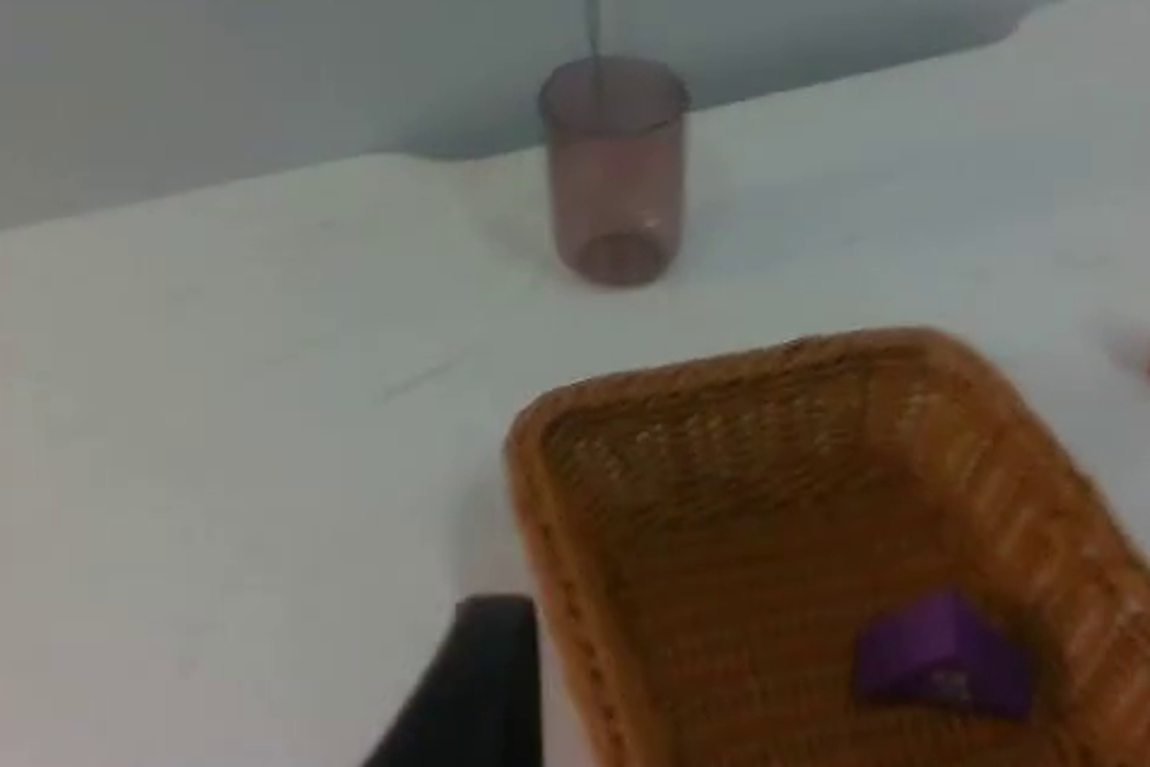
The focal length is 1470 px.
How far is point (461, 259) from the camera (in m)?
0.764
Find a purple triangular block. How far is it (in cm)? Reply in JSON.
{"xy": [939, 654], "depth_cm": 51.4}
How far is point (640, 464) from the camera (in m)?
0.596
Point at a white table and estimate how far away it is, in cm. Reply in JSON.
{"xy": [97, 449], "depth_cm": 66.0}
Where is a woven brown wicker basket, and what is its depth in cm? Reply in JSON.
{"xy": [601, 522], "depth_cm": 59.0}
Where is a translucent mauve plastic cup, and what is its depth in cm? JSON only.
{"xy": [618, 172], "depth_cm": 68.8}
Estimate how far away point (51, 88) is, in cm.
76.5
